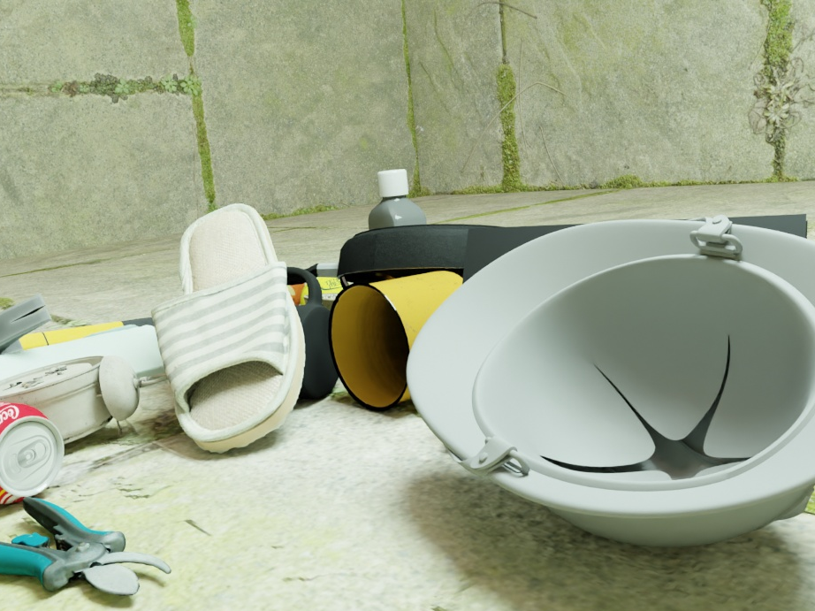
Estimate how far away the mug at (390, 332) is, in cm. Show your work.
Edge pixels: (394, 278), (394, 406)
Real size ~ 10.4 cm
Size in the image = 406 - 278 = 128 px
Focal length ~ 810 px
Distance from the camera = focal length * real size / size in the image = 810 * 10.4 / 128 = 65.8 cm
